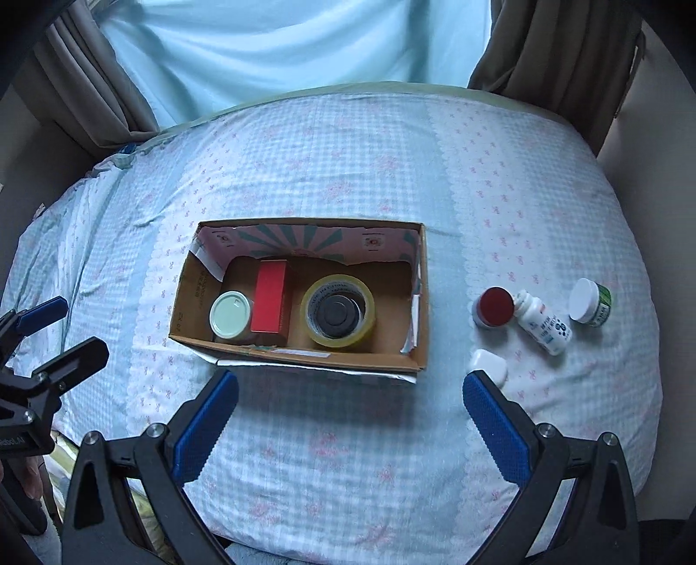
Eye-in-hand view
If the box @ [385, 254] were tagged 'large' and the tape roll @ [339, 303] tagged 'small', would the tags be wrong?
Answer:
no
Would the tape roll @ [339, 303] overhang the gripper less than the box @ [385, 254] does?
Answer:
yes
